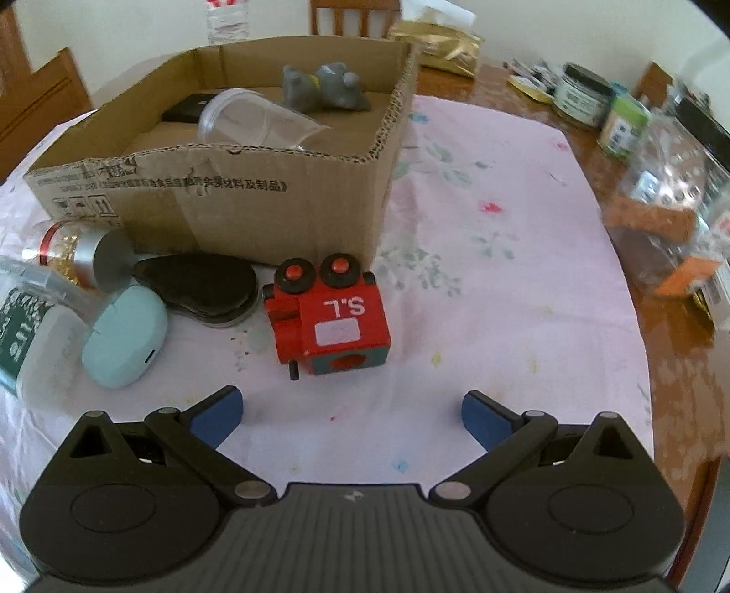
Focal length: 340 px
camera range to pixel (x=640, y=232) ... 7.3 in
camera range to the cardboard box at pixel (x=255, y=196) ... 5.4 in
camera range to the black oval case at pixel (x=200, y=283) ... 6.6 in
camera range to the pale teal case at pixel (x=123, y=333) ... 5.6 in
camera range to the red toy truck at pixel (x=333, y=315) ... 5.6 in
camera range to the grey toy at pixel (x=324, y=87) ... 9.4 in
